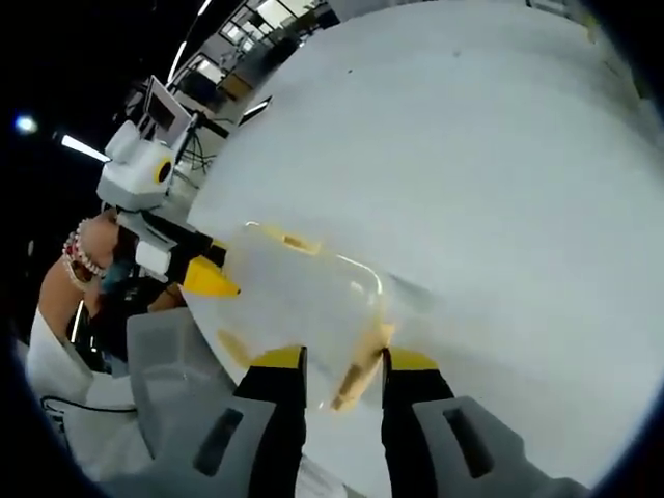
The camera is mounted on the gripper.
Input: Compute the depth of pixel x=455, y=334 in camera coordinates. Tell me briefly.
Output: 14.2 cm, roughly.
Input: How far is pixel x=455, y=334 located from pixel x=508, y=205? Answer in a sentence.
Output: That's roughly 11.4 cm.
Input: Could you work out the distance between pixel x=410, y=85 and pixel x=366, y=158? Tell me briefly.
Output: ~14.5 cm
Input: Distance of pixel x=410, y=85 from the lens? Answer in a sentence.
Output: I'd estimate 23.3 cm.
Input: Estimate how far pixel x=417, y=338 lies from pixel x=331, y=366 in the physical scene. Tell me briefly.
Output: About 8.7 cm.
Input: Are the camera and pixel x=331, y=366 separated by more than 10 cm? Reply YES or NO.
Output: YES
